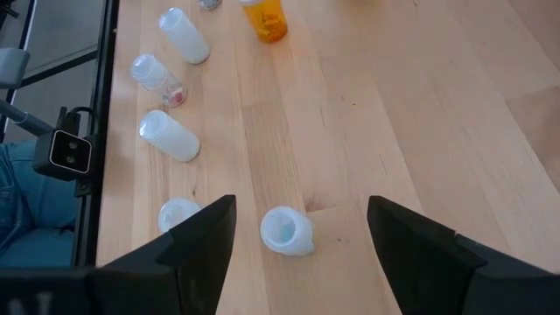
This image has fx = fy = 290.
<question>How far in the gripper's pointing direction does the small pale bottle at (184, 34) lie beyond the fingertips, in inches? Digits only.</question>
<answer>9.9</answer>
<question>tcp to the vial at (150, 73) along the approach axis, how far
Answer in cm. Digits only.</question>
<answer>21.4</answer>
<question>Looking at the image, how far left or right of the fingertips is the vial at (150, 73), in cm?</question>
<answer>left by 14.6</answer>
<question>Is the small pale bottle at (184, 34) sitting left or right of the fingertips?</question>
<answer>left</answer>
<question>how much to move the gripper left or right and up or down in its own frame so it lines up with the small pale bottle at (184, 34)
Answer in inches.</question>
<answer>left by 4.7 / up by 2.9</answer>
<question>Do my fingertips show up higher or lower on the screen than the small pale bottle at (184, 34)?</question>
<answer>lower</answer>
